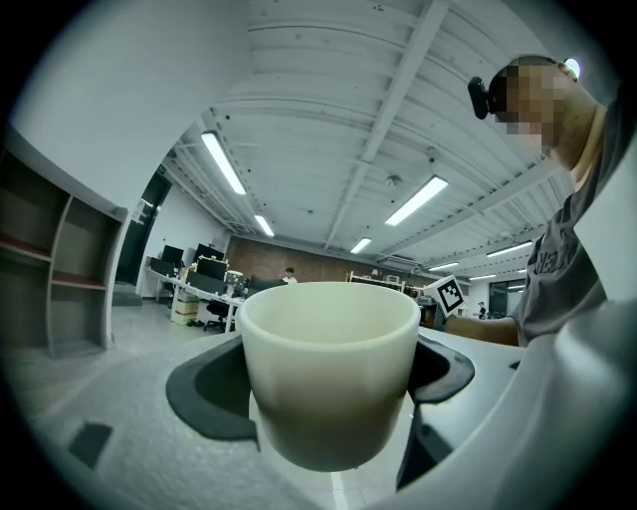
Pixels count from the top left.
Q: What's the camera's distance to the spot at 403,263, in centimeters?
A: About 514.3 centimeters
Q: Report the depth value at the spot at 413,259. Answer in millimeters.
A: About 5206 millimeters
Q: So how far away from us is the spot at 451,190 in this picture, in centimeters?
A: About 182.7 centimeters
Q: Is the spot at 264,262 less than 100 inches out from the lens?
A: No
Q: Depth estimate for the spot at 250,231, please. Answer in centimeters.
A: About 512.1 centimeters
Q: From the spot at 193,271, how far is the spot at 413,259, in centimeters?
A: About 654.2 centimeters
